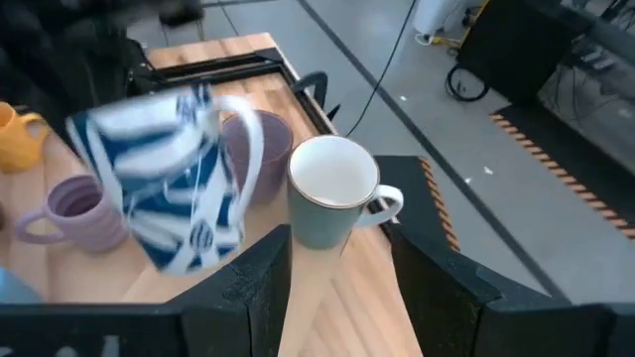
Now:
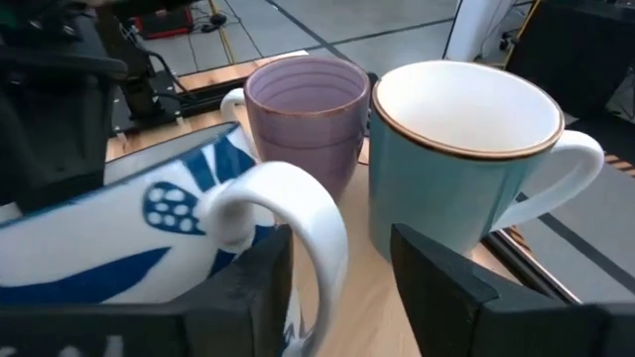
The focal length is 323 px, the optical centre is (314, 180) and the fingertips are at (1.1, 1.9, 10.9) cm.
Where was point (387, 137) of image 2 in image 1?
[293, 190]
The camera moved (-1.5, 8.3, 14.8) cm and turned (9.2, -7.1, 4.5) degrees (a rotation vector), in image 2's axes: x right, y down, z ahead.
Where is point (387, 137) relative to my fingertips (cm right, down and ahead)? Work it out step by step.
In image 1: (293, 190)
Lens distortion: small
Without the rotation = (293, 190) rotated by (-9.2, 7.1, -4.5) degrees = (336, 243)
Disparity in y = 243 - 137 = 106 px
Pixels from centre = 243 - 180 = 63 px
Depth = (focal length · move down - pixels from centre · move ahead) / disparity = (323 · 8.3 - 63 · 14.8) / 106 = (2680.9 - 932.4) / 106 = 1748.5 / 106 = 16.5 cm
Right of the camera = (x - centre x) · depth / focal length = (387 - 314) · 16.5 / 323 = 3.7 cm
Down from the camera = (y - centre y) · depth / focal length = (137 - 180) · 16.5 / 323 = -2.2 cm
Offset = (right, down, depth) - fingertips = (3.7, -2.2, 16.5) - (1.1, 1.9, 10.9) = (2.6, -4.1, 5.6) cm
Between the fingers? no
